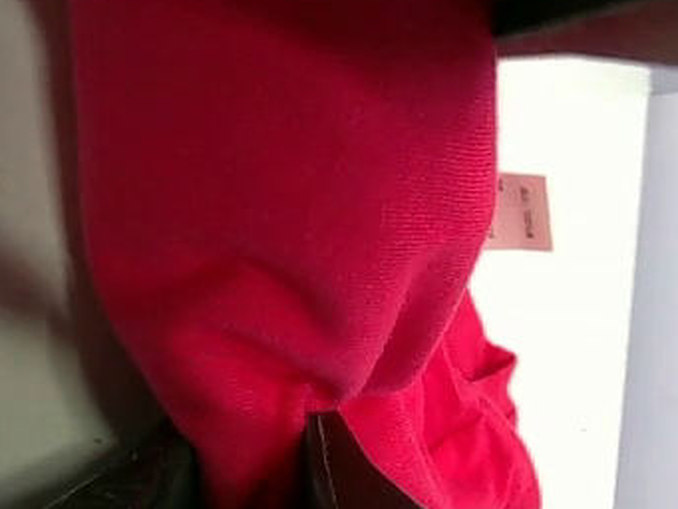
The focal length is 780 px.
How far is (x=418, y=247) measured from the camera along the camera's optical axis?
12.3 cm

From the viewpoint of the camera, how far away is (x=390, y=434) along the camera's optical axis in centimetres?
15.7

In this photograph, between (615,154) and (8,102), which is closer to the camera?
(8,102)

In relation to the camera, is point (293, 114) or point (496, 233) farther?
point (496, 233)

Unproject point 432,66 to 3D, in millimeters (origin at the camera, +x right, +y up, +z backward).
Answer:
(13, 27, -116)

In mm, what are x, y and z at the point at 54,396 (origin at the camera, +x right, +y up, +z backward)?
(-43, -21, -114)

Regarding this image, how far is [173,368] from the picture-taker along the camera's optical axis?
115 mm

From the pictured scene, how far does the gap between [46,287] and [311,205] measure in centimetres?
4.1

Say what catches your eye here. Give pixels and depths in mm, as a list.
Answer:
- crimson t-shirt (269, 142): 114 mm

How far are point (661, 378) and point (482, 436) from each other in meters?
0.490

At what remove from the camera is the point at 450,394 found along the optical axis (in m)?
0.212

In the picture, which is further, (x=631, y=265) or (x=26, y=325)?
(x=631, y=265)

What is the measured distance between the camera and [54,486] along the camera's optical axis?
0.375ft

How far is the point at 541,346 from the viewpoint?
1.234ft

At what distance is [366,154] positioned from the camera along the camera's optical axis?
4.60 inches

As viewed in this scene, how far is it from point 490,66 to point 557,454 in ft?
1.112

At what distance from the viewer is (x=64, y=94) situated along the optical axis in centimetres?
11.6

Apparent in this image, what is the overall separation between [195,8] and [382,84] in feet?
0.093
